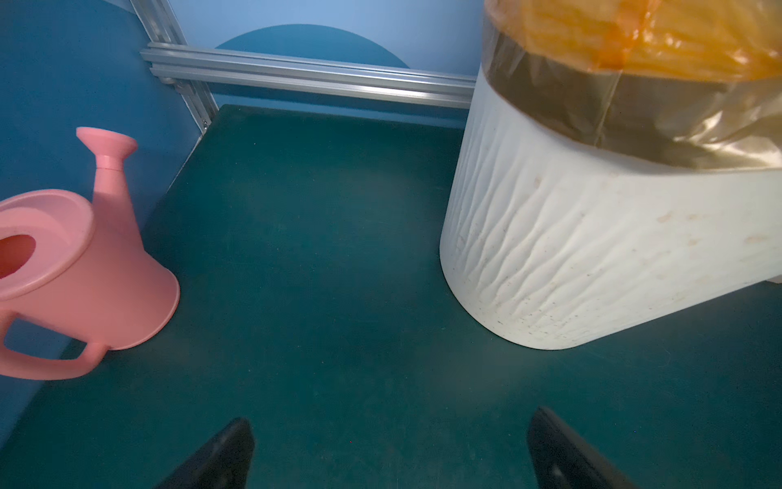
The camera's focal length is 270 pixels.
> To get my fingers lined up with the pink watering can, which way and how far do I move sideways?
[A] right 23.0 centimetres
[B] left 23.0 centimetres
B
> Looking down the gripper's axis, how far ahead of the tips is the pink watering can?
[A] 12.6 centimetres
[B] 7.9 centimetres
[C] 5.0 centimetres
A
